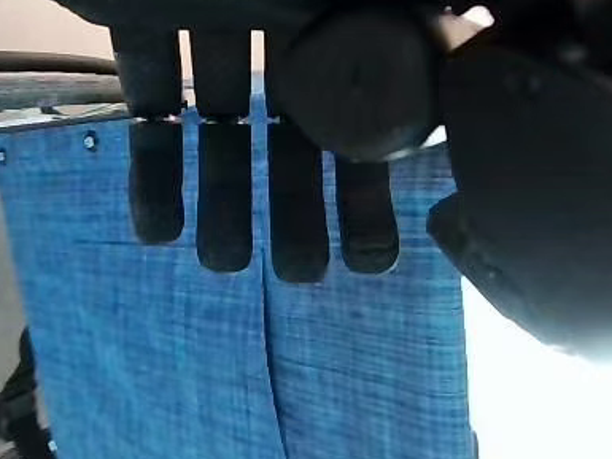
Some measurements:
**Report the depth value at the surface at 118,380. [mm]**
229 mm

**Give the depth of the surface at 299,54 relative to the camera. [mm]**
71 mm

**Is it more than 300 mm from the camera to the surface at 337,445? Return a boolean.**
false

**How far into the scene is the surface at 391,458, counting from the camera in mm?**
172 mm

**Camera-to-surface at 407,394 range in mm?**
166 mm

